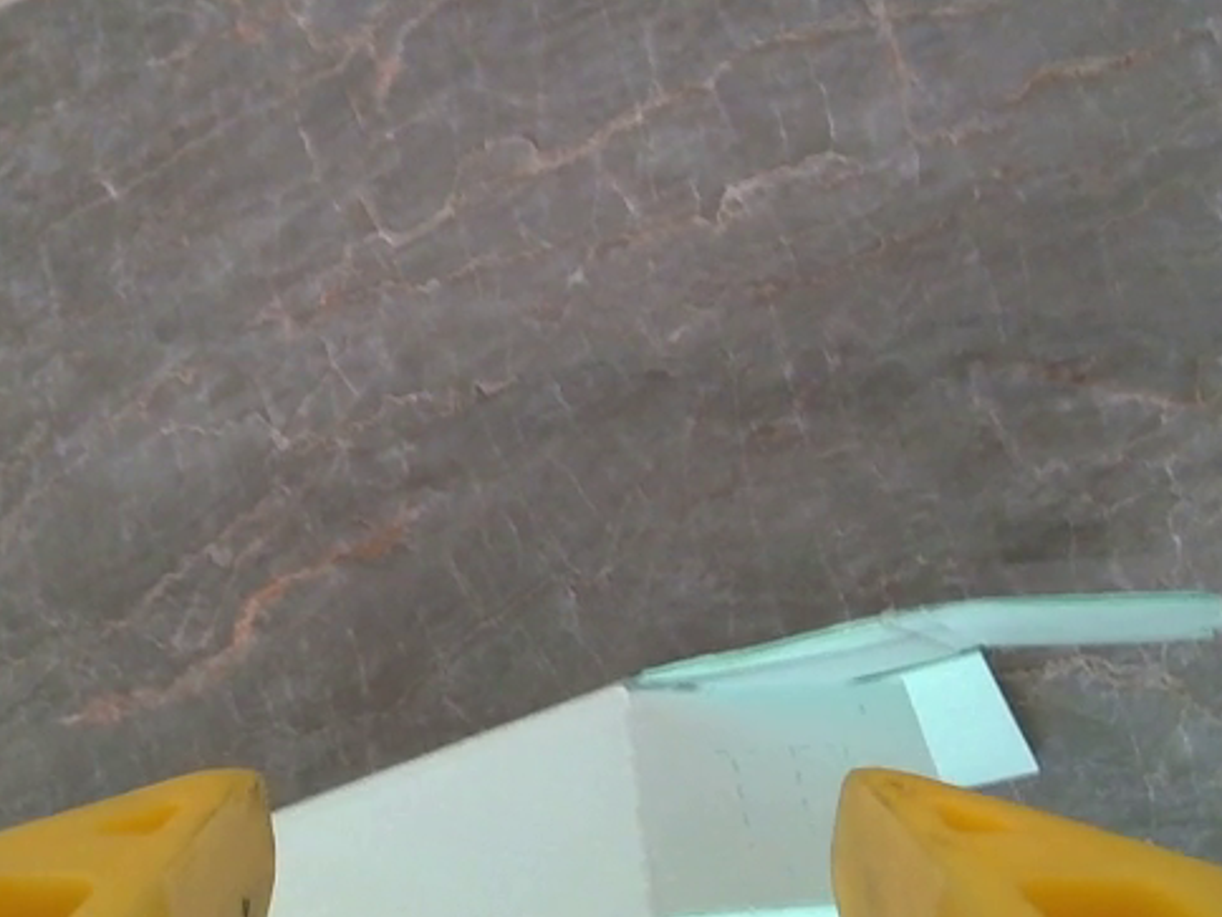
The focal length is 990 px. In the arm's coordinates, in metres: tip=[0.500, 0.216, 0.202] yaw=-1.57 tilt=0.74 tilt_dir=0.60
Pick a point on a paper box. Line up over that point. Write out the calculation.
Paper box: at (597, 875)
Going straight down, the gripper lands at: (872, 667)
Offset right in the picture ≈ -0.017 m
Offset up in the picture ≈ -0.019 m
Picture right, in the arm's axes = (cos(yaw), sin(yaw)) = (cos(-1.57), sin(-1.57)) = (0.001, -1.000)
Picture up, in the arm's axes = (-sin(yaw), cos(yaw)) = (1.000, 0.001)
Move = offset right · picture right + offset up · picture up = -0.017 · (0.001, -1.000) + (-0.019) · (1.000, 0.001) = (-0.019, 0.017) m
New position = tip + move = (0.500, 0.216) + (-0.019, 0.017) = (0.481, 0.233) m
Length of the move = √((-0.019)² + 0.017²) = 0.025 m
Lined up already (within 0.02 m)? 0.025 ≥ 0.02, so no
